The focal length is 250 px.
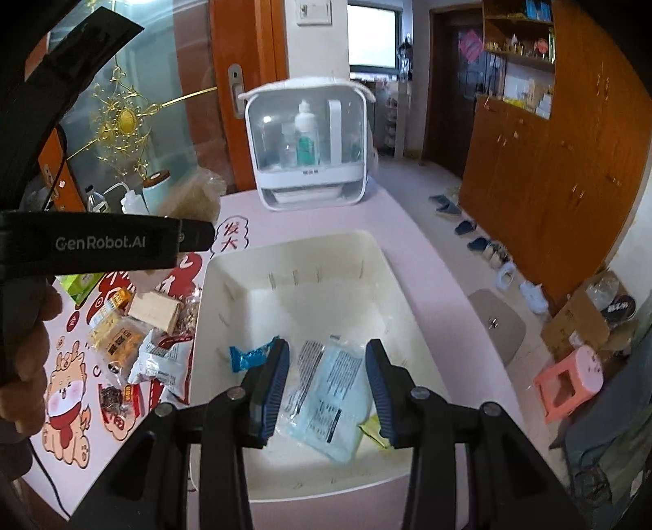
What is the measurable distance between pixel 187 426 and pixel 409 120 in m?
3.443

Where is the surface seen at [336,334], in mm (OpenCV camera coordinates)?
(14, 76, 346)

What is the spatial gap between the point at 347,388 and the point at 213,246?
0.412m

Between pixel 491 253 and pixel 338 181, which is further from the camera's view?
pixel 491 253

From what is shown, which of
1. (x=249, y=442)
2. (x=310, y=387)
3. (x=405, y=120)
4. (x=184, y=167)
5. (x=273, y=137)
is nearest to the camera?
(x=249, y=442)

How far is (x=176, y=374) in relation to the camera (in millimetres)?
271

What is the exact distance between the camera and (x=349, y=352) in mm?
295

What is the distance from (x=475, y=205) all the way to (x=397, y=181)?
0.879 metres

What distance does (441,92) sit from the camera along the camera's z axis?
7.038 feet

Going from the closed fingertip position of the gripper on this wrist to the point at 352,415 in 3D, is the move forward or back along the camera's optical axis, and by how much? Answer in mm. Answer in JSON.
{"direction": "forward", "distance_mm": 119}

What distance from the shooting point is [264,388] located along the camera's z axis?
0.079 metres

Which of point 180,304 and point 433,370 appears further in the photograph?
point 180,304

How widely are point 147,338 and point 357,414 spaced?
12.03 inches

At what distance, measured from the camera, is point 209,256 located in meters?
0.483

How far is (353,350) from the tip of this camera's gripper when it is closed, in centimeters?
18.0

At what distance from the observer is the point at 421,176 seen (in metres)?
2.452

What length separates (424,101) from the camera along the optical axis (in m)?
2.306

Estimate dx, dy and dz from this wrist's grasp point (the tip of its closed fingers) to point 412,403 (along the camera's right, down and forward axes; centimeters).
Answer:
(2.7, 0.4, -5.8)

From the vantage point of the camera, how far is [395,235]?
502mm

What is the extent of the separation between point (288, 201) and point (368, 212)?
0.189 m

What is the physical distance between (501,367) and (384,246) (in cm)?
31.0

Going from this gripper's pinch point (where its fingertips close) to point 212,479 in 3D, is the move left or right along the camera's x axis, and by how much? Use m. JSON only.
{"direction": "left", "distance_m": 0.028}

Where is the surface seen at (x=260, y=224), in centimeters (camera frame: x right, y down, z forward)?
(-15.2, -12.9, 55.0)

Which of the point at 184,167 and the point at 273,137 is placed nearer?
the point at 273,137

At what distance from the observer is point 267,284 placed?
0.398 meters

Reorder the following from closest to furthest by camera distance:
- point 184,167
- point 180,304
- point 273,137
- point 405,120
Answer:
point 180,304 → point 273,137 → point 184,167 → point 405,120

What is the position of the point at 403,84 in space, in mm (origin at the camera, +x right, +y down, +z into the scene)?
(932, -2377, 2216)
